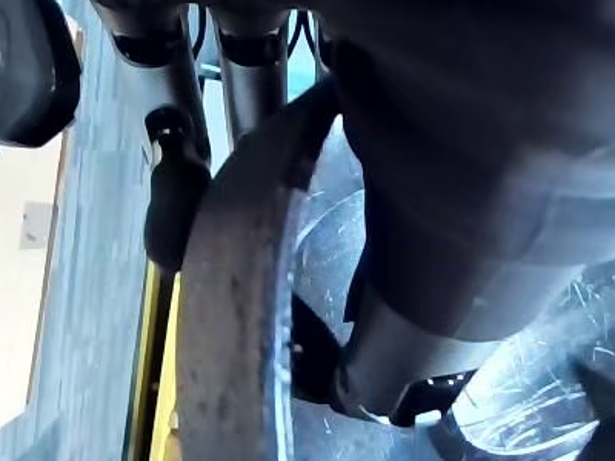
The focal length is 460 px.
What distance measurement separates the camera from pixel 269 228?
72 mm

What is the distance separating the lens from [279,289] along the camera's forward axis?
0.237 feet

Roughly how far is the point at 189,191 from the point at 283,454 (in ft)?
0.248

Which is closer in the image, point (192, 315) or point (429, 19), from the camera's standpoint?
point (429, 19)

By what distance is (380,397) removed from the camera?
9.6 cm

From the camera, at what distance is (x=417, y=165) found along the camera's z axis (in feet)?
0.206

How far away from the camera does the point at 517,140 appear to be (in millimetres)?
53

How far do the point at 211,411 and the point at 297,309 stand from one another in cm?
3.8

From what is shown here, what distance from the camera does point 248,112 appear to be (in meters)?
0.134

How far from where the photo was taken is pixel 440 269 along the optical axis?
6.9 centimetres

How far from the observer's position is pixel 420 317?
0.078 meters

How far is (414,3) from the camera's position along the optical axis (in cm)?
5.2

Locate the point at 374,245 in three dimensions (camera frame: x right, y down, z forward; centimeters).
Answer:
(1.1, 0.3, 7.8)

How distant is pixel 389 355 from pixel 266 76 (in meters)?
0.083

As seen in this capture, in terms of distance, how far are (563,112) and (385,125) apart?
24 millimetres

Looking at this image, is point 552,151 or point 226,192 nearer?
point 552,151

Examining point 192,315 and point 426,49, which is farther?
point 192,315

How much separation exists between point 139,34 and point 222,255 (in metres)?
0.056

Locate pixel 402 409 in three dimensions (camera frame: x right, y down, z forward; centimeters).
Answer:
(2.0, 3.7, 9.5)

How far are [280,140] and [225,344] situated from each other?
0.035 m

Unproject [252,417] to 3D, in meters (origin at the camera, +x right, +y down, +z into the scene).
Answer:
(-0.008, 0.029, 0.074)
